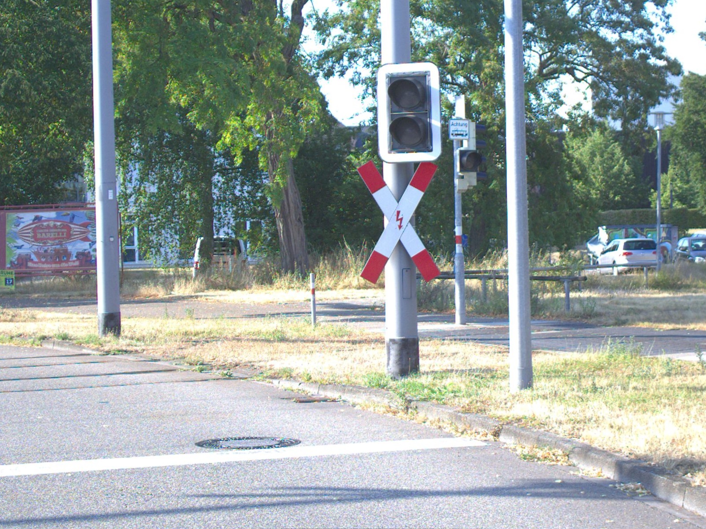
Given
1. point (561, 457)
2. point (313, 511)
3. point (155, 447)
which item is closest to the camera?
point (313, 511)

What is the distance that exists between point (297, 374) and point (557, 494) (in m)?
7.59

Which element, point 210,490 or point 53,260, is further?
point 53,260

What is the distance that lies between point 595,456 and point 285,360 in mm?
9659

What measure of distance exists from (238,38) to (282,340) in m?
10.3

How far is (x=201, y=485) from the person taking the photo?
9.46 meters

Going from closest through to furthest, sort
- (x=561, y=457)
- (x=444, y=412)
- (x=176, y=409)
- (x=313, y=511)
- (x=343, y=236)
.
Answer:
(x=313, y=511) → (x=561, y=457) → (x=444, y=412) → (x=176, y=409) → (x=343, y=236)

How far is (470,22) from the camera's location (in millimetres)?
38429

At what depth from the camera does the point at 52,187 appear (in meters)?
42.0

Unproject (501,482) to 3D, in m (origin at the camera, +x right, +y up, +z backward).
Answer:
(0.93, -1.36, -9.51)

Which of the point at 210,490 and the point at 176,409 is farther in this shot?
the point at 176,409

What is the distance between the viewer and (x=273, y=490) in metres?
9.11

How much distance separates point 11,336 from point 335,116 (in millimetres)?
18315

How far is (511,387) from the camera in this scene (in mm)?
14096

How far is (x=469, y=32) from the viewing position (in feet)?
130

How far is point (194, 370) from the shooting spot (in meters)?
18.2

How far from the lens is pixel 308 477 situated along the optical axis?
973 cm

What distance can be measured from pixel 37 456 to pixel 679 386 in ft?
20.9

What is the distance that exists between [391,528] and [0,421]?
620 centimetres

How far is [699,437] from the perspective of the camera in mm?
10357

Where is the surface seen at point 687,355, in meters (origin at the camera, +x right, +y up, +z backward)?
(4.15, -1.12, -18.78)

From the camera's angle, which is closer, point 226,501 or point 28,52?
point 226,501

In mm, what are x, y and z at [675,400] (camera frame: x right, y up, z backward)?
(2713, -1140, -12748)
